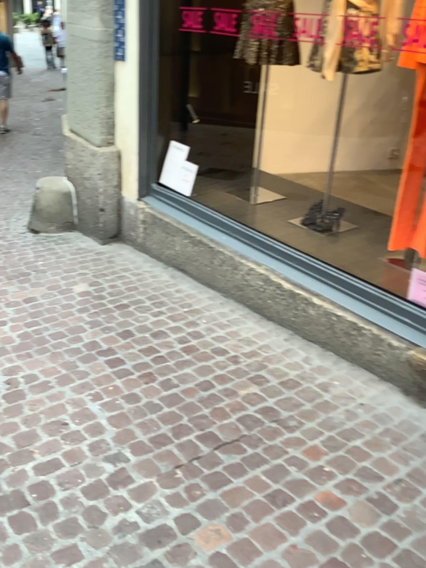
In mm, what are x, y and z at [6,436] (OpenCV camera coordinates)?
(-833, 617, 2499)

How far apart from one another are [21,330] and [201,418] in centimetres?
126

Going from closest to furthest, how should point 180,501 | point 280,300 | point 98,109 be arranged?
point 180,501, point 280,300, point 98,109

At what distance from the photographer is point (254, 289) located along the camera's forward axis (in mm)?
3531

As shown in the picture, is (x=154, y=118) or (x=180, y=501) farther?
(x=154, y=118)

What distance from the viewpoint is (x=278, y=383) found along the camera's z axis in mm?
2900

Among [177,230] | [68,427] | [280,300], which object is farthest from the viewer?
[177,230]

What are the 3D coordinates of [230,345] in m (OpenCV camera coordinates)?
(0.09, 0.31, 3.22)

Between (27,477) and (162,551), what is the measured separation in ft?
2.02

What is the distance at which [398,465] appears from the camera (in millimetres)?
2359

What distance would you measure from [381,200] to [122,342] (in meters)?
2.23

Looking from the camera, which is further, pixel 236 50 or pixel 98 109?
pixel 98 109

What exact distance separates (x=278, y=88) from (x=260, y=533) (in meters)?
3.52

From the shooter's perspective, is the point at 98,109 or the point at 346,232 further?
the point at 98,109

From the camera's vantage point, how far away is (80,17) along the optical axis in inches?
168

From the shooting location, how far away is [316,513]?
84.3 inches

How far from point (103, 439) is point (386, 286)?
4.89 feet

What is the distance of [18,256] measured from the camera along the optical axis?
438 centimetres

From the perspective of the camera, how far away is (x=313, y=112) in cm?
490

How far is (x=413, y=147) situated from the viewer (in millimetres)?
3085

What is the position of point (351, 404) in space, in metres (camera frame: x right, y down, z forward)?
(0.60, 0.52, 2.74)

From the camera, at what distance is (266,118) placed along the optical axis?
4748mm

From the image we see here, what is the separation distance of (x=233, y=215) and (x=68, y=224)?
1554mm
